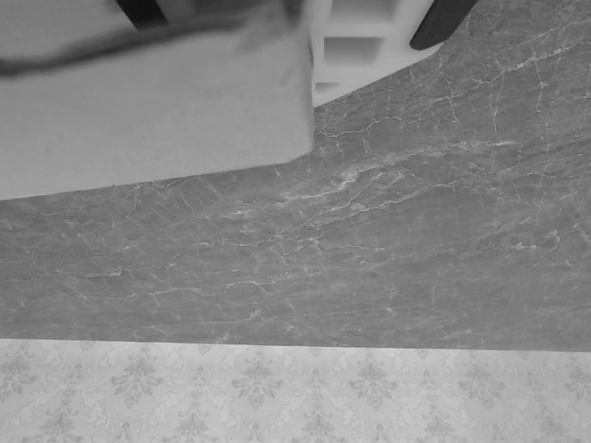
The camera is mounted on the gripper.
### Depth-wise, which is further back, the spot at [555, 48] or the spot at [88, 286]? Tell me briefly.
The spot at [88, 286] is farther.

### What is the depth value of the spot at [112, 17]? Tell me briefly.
15.0 cm, roughly.

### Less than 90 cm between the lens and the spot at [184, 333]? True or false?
true

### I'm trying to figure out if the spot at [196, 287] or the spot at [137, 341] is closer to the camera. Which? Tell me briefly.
Pretty sure it's the spot at [196, 287].

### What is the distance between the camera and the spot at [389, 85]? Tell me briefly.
The camera is 18.7 cm from the spot at [389, 85].

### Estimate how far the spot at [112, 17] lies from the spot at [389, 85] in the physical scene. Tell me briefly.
13.1 cm

